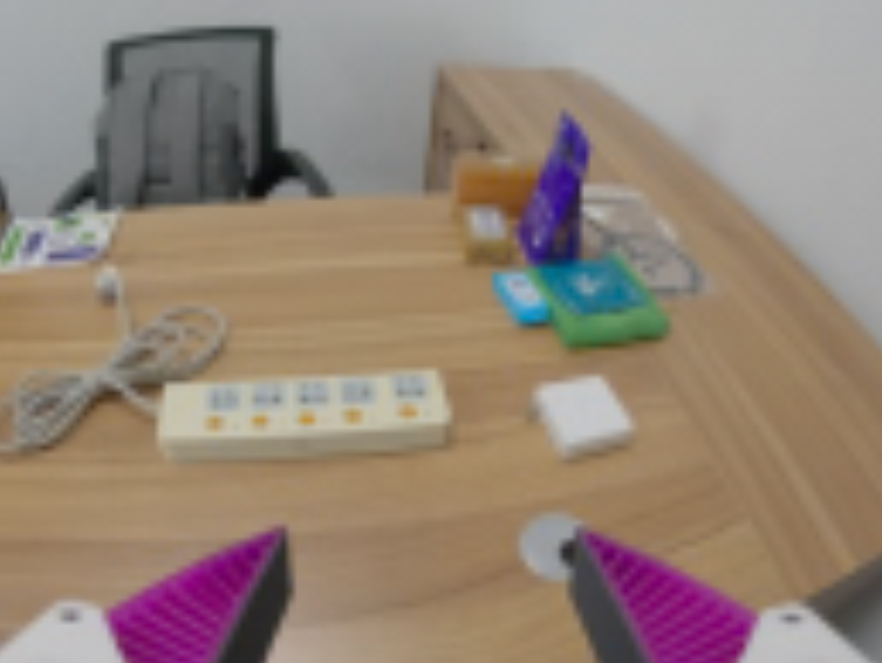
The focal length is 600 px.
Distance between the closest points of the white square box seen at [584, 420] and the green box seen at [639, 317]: 7 centimetres
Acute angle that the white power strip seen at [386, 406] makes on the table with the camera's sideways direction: 11 degrees
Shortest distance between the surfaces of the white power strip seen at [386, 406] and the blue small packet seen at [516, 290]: 16 centimetres
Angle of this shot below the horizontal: 41 degrees
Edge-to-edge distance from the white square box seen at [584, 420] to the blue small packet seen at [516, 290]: 11 centimetres
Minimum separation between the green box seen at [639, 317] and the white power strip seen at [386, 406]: 18 centimetres
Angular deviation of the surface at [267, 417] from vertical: 89 degrees
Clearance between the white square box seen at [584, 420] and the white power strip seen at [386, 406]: 9 centimetres
